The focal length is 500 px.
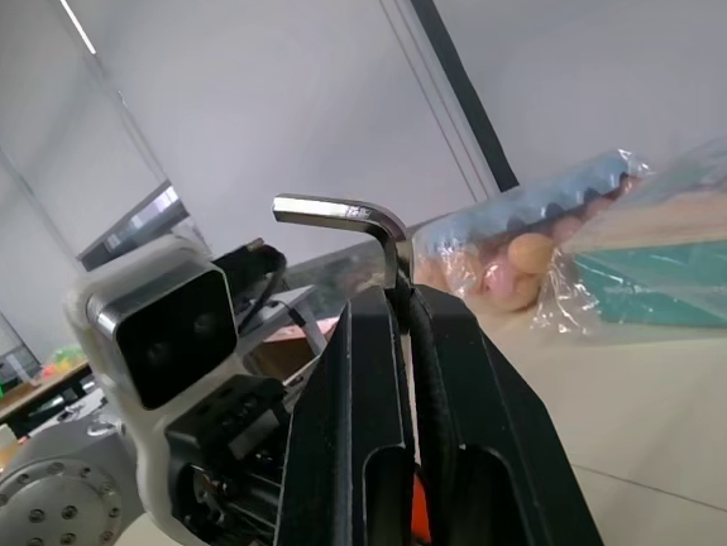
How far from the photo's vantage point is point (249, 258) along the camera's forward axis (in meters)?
0.197

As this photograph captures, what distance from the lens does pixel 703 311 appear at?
0.340 meters

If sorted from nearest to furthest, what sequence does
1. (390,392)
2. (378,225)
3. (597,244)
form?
1. (390,392)
2. (378,225)
3. (597,244)

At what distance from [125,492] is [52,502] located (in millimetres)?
28

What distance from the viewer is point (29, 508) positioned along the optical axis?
201mm

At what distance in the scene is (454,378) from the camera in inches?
2.63

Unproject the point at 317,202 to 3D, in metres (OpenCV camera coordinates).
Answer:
(-0.011, -0.017, 0.118)

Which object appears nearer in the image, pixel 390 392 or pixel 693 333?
pixel 390 392

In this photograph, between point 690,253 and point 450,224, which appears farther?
point 450,224

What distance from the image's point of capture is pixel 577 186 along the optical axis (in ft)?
1.755

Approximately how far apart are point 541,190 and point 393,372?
52.7cm

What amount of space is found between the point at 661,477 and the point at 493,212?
32.6cm

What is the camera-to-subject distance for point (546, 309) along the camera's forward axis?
436 mm

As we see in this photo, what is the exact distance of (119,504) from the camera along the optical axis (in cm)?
22.0

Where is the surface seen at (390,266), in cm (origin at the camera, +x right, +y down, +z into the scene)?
(0.5, -0.1, 10.1)

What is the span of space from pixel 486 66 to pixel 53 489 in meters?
0.921

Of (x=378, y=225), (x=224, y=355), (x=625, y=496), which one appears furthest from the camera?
(x=625, y=496)

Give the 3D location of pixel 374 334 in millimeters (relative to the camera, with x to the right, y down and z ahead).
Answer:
(2, 9, 75)

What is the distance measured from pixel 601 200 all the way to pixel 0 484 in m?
0.533

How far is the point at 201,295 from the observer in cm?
16.4

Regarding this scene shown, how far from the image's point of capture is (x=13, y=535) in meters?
0.200

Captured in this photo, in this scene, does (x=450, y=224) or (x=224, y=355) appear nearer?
(x=224, y=355)

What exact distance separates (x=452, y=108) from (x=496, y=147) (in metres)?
0.116
